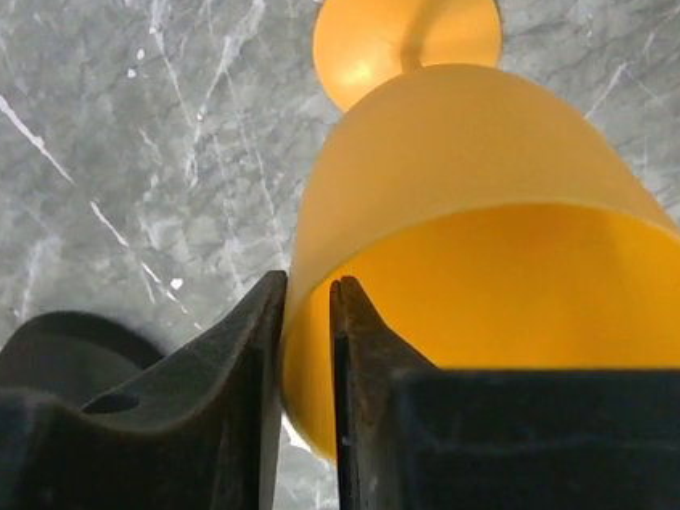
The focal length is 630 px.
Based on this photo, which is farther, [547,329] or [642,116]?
[642,116]

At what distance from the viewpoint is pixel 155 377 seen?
86 millimetres

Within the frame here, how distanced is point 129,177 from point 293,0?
0.125 meters

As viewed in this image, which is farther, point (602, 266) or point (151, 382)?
point (602, 266)

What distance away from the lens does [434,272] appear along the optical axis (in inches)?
7.25

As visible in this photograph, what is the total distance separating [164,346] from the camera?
383 mm

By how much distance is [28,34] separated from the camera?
273 mm

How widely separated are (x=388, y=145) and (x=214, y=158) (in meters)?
0.177

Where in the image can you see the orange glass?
(500,198)

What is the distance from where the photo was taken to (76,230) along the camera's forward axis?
1.110ft

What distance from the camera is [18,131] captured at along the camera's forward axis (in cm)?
30.5

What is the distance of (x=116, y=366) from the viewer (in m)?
0.372

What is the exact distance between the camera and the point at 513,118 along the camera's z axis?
0.134 meters

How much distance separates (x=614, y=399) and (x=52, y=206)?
34.2cm

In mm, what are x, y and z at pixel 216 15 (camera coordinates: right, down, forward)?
(-52, -100, 256)

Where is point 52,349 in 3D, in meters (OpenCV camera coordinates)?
(-0.168, 0.055, 0.371)

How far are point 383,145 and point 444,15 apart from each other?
12.6cm
